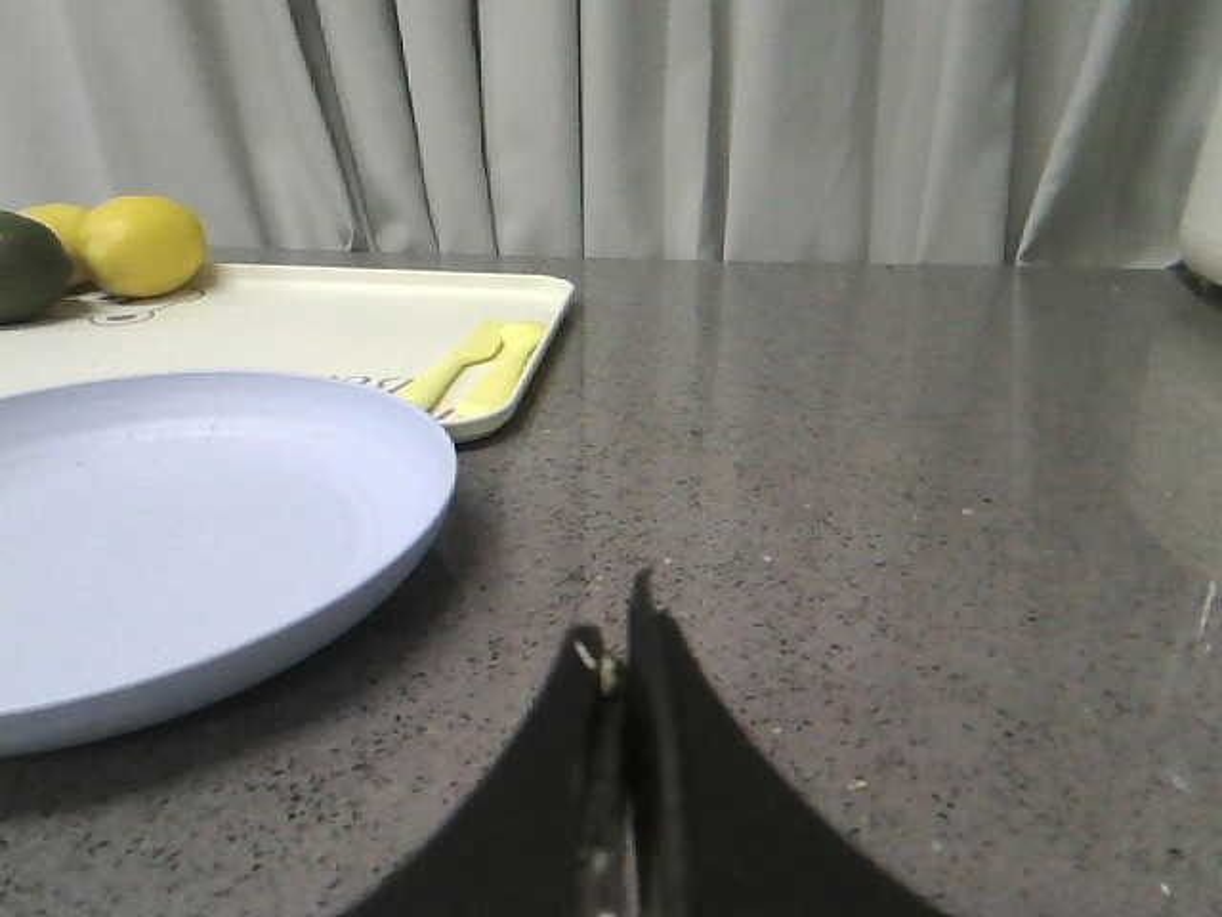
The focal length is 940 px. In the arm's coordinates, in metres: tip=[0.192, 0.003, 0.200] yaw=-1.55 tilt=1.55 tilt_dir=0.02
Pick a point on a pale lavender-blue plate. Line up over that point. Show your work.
Pale lavender-blue plate: pixel (170, 537)
Where the gripper would land: below the image
Offset right in the image ~ -0.158 m
Offset up in the image ~ 0.198 m
Image right, in the arm's axes = (cos(yaw), sin(yaw)) = (cos(-1.55), sin(-1.55)) = (0.021, -1.000)
Image up, in the arm's axes = (-sin(yaw), cos(yaw)) = (1.000, 0.021)
Move = offset right * image right + offset up * image up = -0.158 * (0.021, -1.000) + 0.198 * (1.000, 0.021) = (0.195, 0.162) m
New position = tip + move = (0.192, 0.003) + (0.195, 0.162) = (0.387, 0.165) m
Distance to move = sqrt(0.195**2 + 0.162**2) = 0.254 m
Lined up before the move (within 0.02 m)? 0.254 >= 0.02, so no
